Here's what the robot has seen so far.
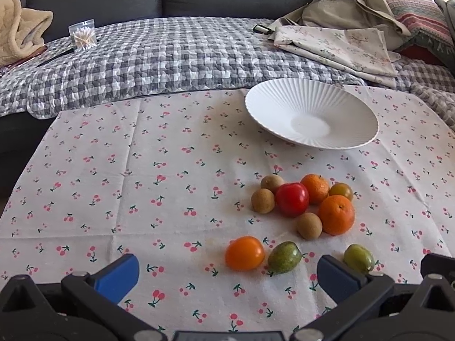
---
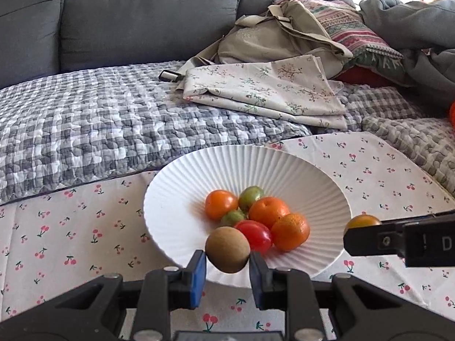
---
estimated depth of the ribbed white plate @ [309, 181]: 32 cm
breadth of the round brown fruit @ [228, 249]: 3 cm
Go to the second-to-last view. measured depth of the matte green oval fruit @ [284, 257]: 25 cm
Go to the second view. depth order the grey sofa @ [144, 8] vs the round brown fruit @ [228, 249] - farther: the grey sofa
